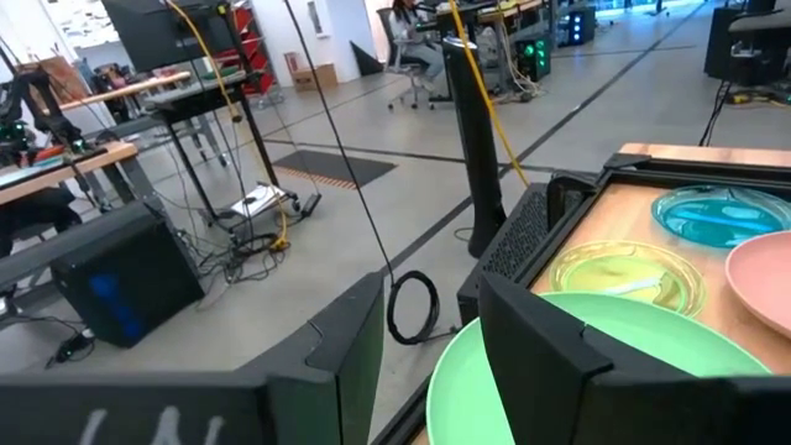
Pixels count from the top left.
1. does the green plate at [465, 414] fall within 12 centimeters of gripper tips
nope
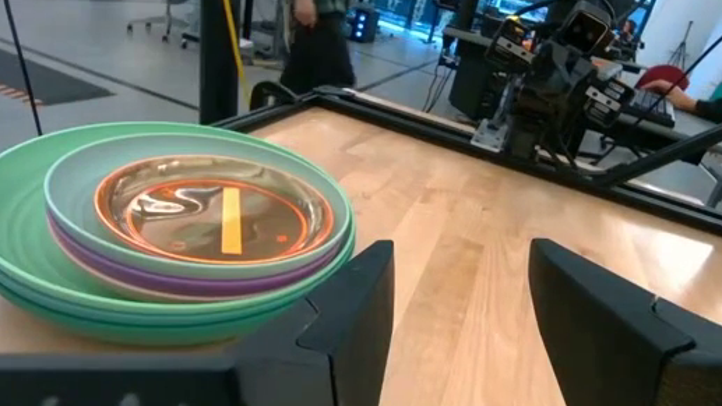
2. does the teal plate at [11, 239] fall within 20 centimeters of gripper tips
nope
